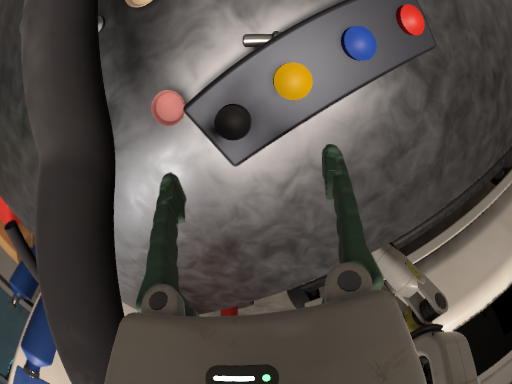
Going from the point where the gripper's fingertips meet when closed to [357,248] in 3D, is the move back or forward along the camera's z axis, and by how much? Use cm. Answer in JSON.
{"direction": "back", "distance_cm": 9.7}

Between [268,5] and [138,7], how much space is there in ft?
0.540

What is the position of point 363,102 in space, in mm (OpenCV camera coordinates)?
(147, -122, 235)

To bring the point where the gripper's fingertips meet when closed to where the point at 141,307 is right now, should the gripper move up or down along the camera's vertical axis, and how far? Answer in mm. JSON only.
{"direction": "down", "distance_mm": 65}

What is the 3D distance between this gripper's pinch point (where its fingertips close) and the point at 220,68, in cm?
14.2

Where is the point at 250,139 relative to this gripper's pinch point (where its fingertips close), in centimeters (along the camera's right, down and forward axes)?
(-0.1, -3.8, 3.1)

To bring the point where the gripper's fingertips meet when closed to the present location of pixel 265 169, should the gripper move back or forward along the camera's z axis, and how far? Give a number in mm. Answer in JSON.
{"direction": "forward", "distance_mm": 120}

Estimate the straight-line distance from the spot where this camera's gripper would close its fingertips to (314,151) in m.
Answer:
0.142

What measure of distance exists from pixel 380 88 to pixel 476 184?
1597mm

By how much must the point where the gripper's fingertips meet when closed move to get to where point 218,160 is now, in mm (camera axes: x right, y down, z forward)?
(-48, -29, 110)

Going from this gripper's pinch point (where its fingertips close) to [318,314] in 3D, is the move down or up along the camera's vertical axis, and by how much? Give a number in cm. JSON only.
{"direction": "down", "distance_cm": 5.1}

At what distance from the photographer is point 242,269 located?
44.3 centimetres

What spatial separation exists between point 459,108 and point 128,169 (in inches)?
23.47

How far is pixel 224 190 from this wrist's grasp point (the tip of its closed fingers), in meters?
0.148

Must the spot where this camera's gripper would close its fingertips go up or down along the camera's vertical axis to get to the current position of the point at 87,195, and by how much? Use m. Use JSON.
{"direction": "down", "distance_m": 0.019}

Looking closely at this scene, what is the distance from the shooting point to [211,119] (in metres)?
0.193

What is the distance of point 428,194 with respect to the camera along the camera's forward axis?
329 millimetres

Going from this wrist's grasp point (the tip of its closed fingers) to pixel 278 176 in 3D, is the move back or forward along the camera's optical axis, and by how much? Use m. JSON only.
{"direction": "forward", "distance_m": 0.127}

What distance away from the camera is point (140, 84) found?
215mm

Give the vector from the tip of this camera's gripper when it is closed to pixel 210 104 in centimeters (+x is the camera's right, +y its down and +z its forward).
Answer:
(-3.9, -6.9, 0.8)
